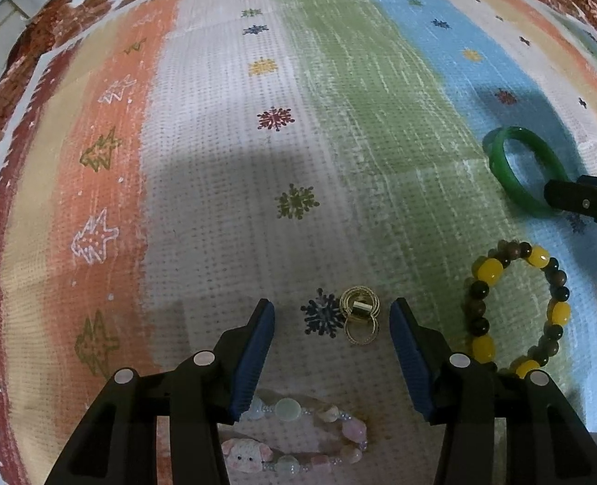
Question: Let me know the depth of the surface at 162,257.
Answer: about 13.8 centimetres

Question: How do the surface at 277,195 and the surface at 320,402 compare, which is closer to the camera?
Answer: the surface at 320,402

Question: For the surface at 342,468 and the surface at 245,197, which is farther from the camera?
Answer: the surface at 245,197

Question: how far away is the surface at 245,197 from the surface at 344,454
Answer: about 13.6 centimetres

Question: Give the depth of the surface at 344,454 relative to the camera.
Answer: about 10.0 centimetres

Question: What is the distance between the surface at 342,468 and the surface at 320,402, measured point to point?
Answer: about 3.6 centimetres

